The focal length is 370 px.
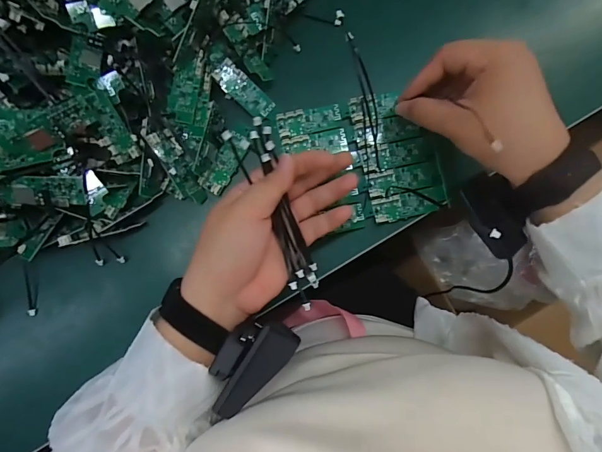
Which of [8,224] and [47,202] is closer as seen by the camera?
[47,202]

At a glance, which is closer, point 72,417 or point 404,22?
point 72,417

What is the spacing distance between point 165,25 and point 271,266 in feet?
0.736

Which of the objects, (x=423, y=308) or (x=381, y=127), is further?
(x=423, y=308)

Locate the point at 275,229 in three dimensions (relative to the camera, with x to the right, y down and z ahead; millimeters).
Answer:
(-20, 3, 292)

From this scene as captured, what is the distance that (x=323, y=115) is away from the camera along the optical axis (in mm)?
348

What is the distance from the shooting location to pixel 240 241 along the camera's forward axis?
25.5 cm

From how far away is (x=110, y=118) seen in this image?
31.4cm

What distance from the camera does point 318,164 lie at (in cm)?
28.5

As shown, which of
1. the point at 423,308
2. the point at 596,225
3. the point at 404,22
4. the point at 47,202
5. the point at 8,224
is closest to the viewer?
the point at 596,225

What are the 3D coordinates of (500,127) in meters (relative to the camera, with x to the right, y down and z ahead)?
(0.142, -0.070, 0.262)

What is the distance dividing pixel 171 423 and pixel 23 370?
7.46 inches

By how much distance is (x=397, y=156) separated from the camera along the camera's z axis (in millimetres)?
347

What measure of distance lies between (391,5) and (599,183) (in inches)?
15.25

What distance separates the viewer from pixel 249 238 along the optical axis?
0.258 meters

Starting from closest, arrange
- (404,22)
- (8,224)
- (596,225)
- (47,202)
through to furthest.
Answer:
(596,225) → (47,202) → (8,224) → (404,22)

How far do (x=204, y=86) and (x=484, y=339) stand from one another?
0.354m

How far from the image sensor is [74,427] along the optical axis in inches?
10.32

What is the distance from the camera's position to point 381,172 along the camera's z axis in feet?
1.136

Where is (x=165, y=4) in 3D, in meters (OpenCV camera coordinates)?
(-0.113, -0.185, 0.307)

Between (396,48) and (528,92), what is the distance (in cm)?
32.7

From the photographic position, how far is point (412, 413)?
8.62 inches

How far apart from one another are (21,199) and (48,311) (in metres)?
0.113
